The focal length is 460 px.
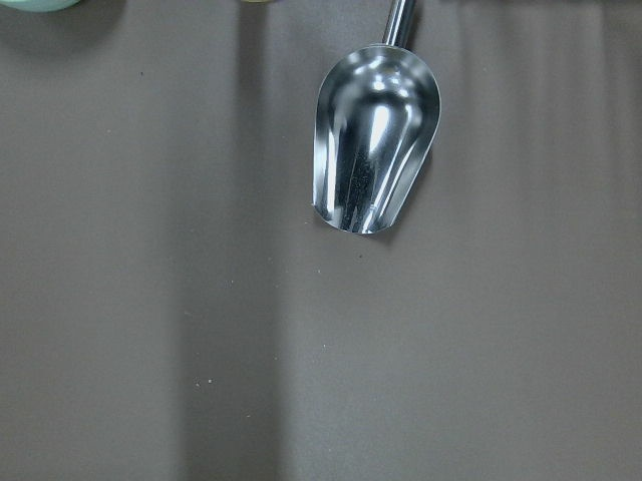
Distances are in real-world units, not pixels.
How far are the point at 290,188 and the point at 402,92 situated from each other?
12.2 cm

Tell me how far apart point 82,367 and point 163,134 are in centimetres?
21.3

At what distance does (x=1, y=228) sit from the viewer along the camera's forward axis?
16.06 inches

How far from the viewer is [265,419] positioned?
393 mm

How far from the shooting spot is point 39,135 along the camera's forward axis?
1.349ft

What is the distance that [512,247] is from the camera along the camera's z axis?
15.51 inches

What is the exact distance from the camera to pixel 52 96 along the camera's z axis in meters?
0.413

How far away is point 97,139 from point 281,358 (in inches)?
9.87

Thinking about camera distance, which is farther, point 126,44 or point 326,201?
point 126,44

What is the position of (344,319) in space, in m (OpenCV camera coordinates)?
(0.019, 0.068, 0.396)

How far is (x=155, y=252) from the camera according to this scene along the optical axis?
403 millimetres

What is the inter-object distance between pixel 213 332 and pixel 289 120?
19.5 cm

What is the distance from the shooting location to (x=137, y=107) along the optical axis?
410 millimetres

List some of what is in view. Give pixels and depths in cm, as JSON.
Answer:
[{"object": "scoop", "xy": [376, 140], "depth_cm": 37.7}]

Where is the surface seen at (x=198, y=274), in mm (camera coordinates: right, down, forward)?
(-107, 30, 401)

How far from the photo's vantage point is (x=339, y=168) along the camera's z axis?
0.379m

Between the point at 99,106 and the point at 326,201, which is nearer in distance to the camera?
the point at 326,201
